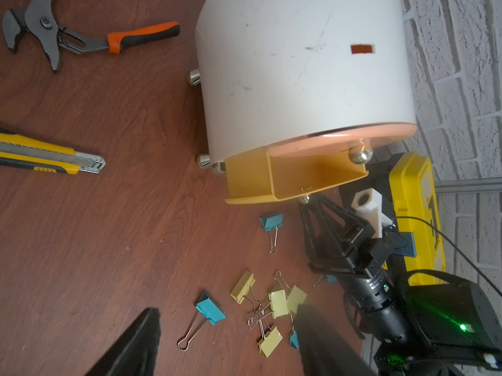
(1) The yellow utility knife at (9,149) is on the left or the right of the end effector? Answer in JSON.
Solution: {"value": "left"}
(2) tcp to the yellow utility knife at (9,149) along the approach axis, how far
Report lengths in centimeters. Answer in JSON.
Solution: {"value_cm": 14.3}
